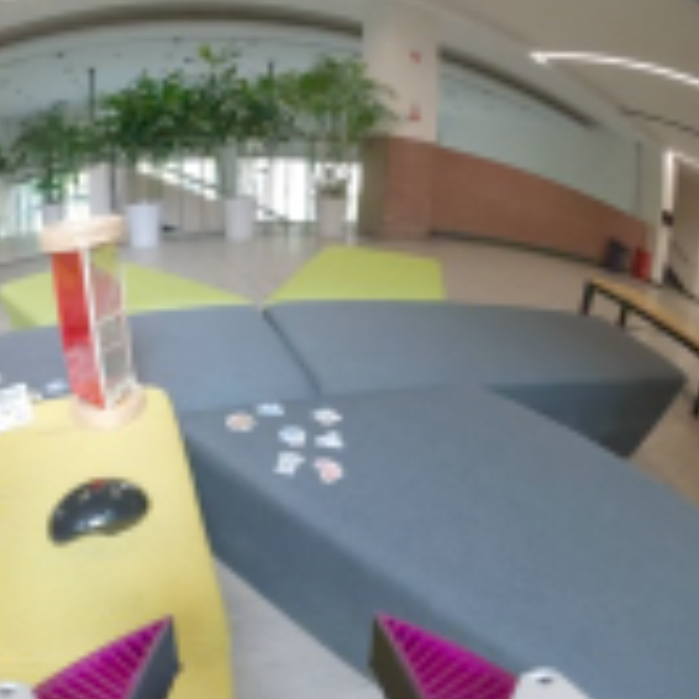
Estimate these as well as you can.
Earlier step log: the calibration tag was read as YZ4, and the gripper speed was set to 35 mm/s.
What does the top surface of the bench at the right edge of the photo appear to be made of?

The top surface of the bench appears to be made of wood.

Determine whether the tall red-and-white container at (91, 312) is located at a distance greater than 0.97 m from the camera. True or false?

False

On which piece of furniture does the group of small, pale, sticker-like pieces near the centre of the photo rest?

The small pieces rest on the grey-blue upholstered seat.

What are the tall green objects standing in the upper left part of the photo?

They are potted plants.

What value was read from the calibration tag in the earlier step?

The calibration tag was read as YZ4.

